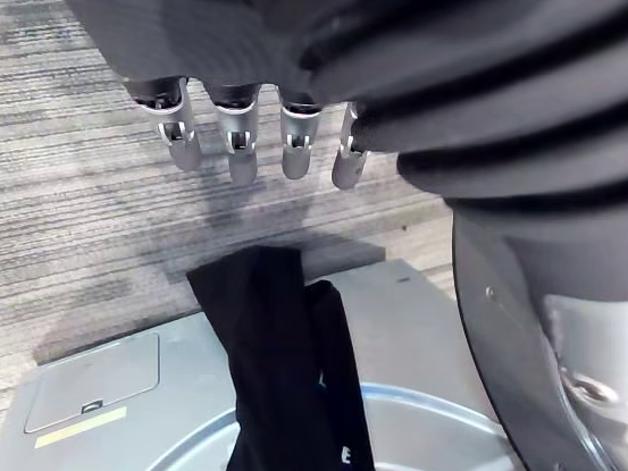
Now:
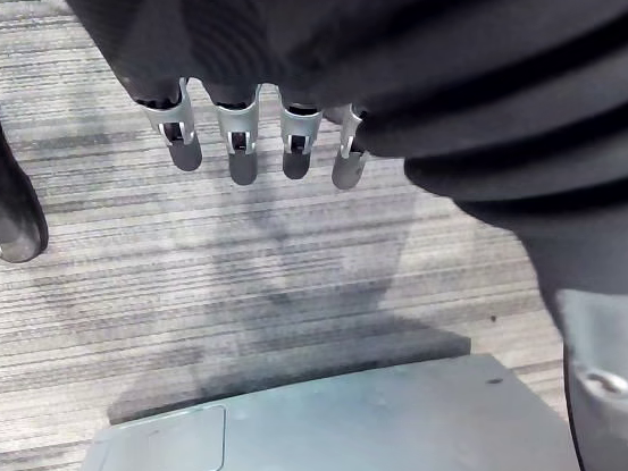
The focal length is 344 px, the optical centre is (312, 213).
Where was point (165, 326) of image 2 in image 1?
[81, 261]
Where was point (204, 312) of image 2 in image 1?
[124, 243]
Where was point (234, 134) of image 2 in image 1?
on the gripper
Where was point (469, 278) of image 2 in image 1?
[383, 191]
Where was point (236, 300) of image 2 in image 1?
[158, 228]
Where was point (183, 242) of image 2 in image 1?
[88, 171]
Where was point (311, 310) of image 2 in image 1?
[238, 233]
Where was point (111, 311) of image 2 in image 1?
[16, 249]
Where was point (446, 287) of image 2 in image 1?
[364, 202]
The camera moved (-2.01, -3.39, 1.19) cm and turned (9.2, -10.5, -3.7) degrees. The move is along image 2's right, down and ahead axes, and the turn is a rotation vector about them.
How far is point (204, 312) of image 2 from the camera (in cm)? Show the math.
Same point in image 1: (124, 243)
Lens distortion: small
With the camera's turn undone = (124, 243) rotated by (-9.2, 10.5, 3.7) degrees = (193, 286)
Parallax in y = 286 - 312 = -26 px
Pixels from centre = 286 - 213 = 73 px
Depth = (focal length * move down - pixels from centre * move ahead) / parallax = (344 * (-3.39) - 73 * 1.19) / (-26) = (-1166.16 - 86.87) / (-26) = -1253.03 / (-26) = 48.2 cm
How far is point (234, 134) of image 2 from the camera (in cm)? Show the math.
Same point in image 1: it moves with the camera, so can't triangulate
Estimated depth: about 14.3 cm
